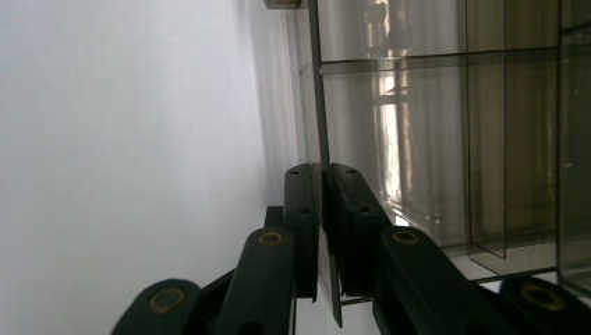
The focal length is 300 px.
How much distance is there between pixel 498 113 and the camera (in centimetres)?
12.0

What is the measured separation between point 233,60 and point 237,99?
0.045ft

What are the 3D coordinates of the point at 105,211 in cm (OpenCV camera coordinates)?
(-6.8, 1.6, 10.8)

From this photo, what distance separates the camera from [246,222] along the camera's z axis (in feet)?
0.382

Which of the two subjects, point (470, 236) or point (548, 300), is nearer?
point (548, 300)

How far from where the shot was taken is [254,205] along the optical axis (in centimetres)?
11.6

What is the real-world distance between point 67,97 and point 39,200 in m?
0.037

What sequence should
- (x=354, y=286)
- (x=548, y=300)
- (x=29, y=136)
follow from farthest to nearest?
(x=29, y=136) > (x=354, y=286) > (x=548, y=300)

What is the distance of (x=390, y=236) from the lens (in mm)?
69

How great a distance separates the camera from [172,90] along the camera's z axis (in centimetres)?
10.6

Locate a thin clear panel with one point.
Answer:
[321,105]

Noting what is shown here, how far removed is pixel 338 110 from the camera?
0.116 metres

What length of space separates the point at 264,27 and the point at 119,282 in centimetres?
10.8

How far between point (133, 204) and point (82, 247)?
0.078 feet

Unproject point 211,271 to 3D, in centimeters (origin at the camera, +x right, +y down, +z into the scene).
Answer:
(-3.2, 4.0, 11.7)

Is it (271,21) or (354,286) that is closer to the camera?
(354,286)

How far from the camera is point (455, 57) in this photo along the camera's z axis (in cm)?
12.0

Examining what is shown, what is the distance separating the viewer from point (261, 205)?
0.116 m
